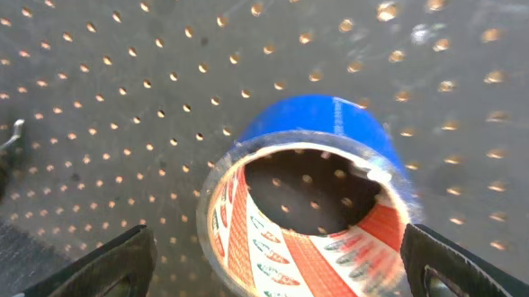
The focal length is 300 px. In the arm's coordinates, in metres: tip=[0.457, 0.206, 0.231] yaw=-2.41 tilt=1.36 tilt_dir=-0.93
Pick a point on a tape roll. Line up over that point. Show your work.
Tape roll: at (318, 128)
Going straight down, the gripper lands at: (237, 280)
Offset right in the picture ≈ 0.002 m
Offset up in the picture ≈ 0.025 m
Picture right, in the arm's axes = (cos(yaw), sin(yaw)) = (cos(-2.41), sin(-2.41)) = (-0.744, -0.668)
Picture up, in the arm's axes = (-sin(yaw), cos(yaw)) = (0.668, -0.744)
Move = offset right · picture right + offset up · picture up = 0.002 · (-0.744, -0.668) + 0.025 · (0.668, -0.744) = (0.015, -0.020) m
New position = tip + move = (0.457, 0.206) + (0.015, -0.020) = (0.472, 0.186) m
Length of the move = √(0.015² + (-0.020)²) = 0.025 m
Lined up to begin with (within 0.02 m)? 0.025 ≥ 0.02, so no
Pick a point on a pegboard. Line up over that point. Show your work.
Pegboard: at (128, 64)
Going straight down, the gripper lands at: (237, 280)
Offset right in the picture ≈ -0.083 m
Offset up in the picture ≈ 0.090 m
Picture right, in the arm's axes = (cos(yaw), sin(yaw)) = (cos(-2.41), sin(-2.41)) = (-0.744, -0.668)
Picture up, in the arm's axes = (-sin(yaw), cos(yaw)) = (0.668, -0.744)
Move = offset right · picture right + offset up · picture up = -0.083 · (-0.744, -0.668) + 0.090 · (0.668, -0.744) = (0.122, -0.012) m
New position = tip + move = (0.457, 0.206) + (0.122, -0.012) = (0.579, 0.194) m
Length of the move = √(0.122² + (-0.012)²) = 0.123 m
Lined up to begin with (within 0.02 m)? 0.123 ≥ 0.02, so no
